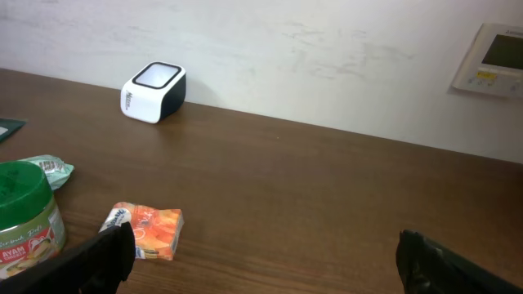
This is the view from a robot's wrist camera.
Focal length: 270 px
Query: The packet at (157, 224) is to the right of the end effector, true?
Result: No.
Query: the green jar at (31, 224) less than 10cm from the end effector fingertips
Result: No.
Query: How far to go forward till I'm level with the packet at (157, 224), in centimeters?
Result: 14.4
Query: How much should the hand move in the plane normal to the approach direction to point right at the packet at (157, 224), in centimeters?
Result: left 10.7, down 11.8
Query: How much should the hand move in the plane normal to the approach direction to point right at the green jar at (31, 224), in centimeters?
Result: left 18.7, down 7.6
